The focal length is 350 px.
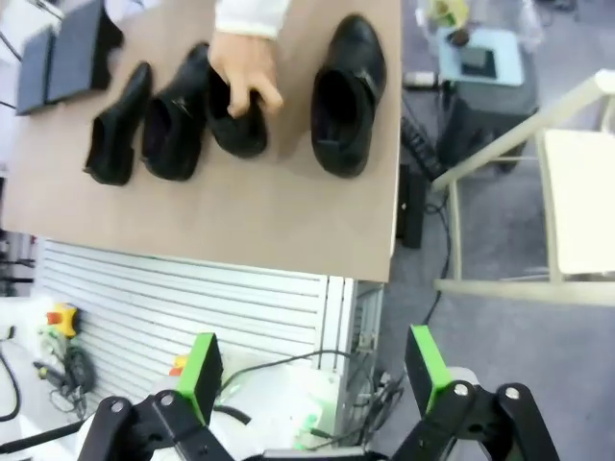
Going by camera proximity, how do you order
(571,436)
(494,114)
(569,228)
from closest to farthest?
(569,228), (494,114), (571,436)

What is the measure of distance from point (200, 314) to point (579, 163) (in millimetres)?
879

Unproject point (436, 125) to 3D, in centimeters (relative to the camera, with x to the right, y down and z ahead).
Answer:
(52.5, -46.1, 133.1)

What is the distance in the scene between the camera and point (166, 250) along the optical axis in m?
0.586

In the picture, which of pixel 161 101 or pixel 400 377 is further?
pixel 400 377

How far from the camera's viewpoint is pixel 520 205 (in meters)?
1.214

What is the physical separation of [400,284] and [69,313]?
1.164 meters

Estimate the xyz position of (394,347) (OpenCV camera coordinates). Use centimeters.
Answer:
(33.9, 44.1, 132.3)

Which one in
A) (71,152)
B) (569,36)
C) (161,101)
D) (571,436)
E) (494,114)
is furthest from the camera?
(569,36)

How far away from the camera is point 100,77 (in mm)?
652

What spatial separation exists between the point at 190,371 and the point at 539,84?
1.697 meters

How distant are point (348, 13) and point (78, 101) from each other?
0.705m

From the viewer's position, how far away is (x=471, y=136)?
3.401ft

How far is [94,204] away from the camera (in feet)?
2.163

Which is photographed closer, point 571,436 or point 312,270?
point 312,270

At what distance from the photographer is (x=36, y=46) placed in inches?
27.02

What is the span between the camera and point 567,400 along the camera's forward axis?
3.444ft

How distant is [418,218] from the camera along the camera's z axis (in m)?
1.286

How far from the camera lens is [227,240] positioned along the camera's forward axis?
550 mm

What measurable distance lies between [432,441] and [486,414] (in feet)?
0.076

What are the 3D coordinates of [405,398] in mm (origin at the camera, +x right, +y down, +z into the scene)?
(383, 647, 1266)

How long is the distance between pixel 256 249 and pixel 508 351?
1153 mm

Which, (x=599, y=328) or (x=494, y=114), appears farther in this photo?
(x=599, y=328)
